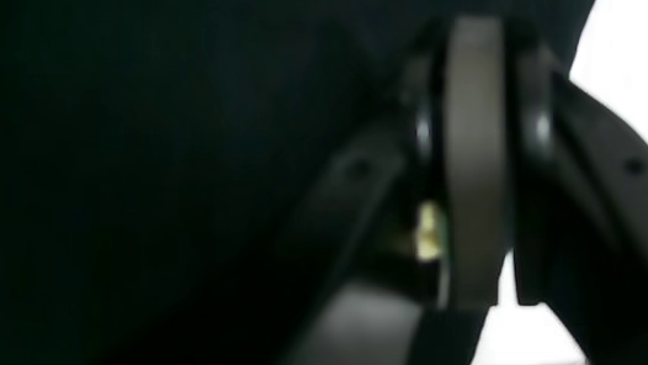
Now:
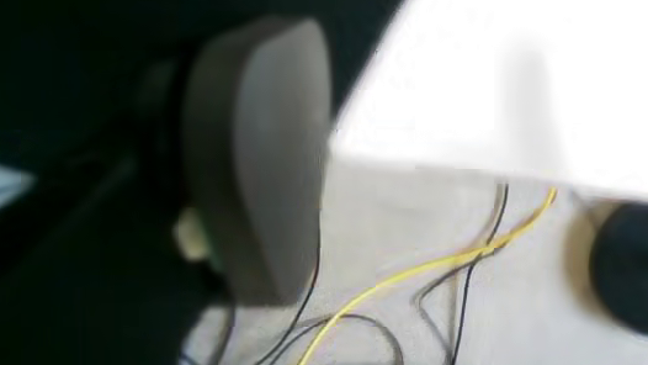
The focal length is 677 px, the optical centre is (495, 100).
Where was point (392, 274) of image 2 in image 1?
out of view
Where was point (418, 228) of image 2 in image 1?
out of view
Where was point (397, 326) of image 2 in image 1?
out of view
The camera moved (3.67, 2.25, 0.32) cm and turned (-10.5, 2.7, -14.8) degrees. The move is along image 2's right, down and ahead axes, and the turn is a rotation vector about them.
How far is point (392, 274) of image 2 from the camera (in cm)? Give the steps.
Match in image 1: out of view, so can't triangulate
Depth ≈ 91.0 cm
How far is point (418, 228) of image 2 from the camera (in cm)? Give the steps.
Match in image 1: out of view, so can't triangulate
Depth ≈ 90.8 cm
